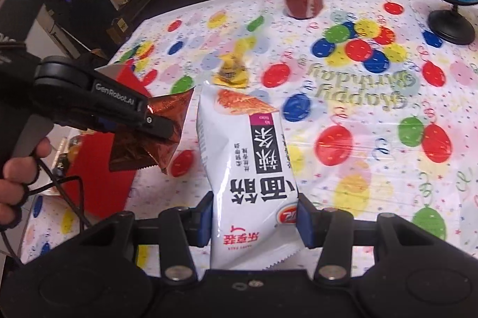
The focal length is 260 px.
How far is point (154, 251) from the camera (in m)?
0.284
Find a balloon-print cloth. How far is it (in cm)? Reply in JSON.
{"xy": [417, 126], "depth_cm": 27.1}
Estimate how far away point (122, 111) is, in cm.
16.1
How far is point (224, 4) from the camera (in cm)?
56.9
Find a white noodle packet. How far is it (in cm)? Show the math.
Position in the image: (245, 160)
Opposite edges: (208, 179), (291, 170)
Size in the image = √((291 - 208)² + (179 - 170)²) = 83 px
Real size ≈ 4.3 cm
Distance = focal length × real size / size in the image = 260 × 4.3 / 83 = 13.5 cm
